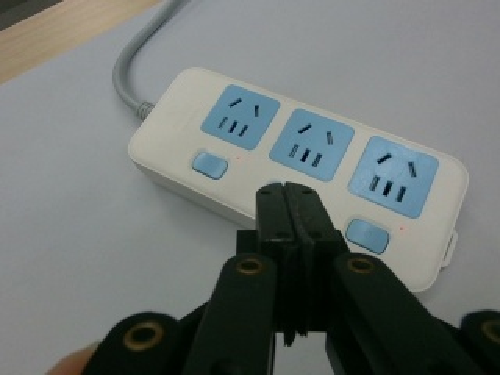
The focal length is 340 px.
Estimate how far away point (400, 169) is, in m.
0.160
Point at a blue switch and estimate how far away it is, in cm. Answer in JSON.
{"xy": [364, 235], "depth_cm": 15.0}
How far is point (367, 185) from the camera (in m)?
0.159
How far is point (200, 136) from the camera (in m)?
0.181
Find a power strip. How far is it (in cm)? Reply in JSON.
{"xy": [227, 138], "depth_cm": 17.8}
